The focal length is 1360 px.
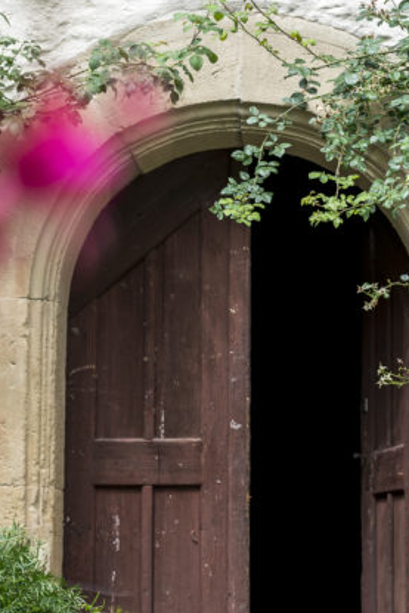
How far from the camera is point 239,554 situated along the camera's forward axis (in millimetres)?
5420

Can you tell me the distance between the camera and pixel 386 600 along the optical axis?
561 cm

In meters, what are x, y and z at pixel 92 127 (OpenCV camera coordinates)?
(-0.43, -0.69, 5.30)

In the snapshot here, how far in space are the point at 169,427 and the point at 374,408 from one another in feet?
3.11

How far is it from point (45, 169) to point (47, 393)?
3.34 m

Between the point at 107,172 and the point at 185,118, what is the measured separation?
0.37 meters

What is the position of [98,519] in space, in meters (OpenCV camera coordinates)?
(-0.43, 0.86, 5.46)

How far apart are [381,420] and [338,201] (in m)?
1.22

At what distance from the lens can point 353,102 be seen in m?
5.17

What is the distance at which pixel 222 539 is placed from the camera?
17.9ft

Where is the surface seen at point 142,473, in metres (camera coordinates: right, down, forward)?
(-0.25, 0.68, 5.48)

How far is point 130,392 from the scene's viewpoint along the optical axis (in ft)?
18.2

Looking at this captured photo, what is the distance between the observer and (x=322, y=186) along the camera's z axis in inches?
253

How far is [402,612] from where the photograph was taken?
5.46 m

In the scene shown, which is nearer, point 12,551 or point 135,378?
point 12,551

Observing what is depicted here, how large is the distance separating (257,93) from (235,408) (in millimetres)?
1259

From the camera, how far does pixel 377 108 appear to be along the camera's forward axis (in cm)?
525

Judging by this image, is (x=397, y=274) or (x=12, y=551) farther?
(x=397, y=274)

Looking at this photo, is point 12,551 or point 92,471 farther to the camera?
point 92,471

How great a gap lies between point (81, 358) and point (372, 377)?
1.26 m

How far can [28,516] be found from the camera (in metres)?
5.05
